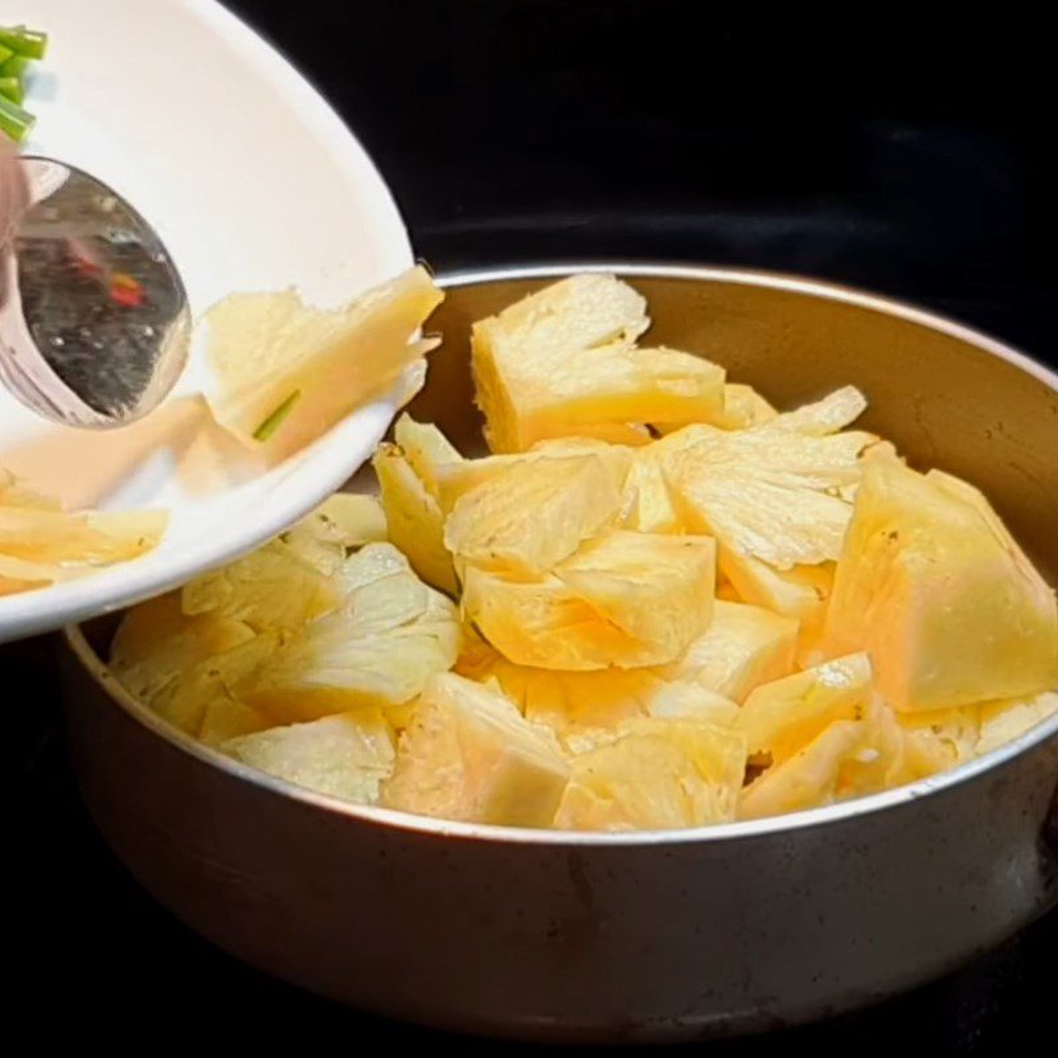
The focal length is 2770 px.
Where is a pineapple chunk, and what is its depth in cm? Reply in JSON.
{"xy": [581, 365], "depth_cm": 61.3}
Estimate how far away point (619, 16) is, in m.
0.686
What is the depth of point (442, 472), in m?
0.585
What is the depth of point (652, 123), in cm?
70.3
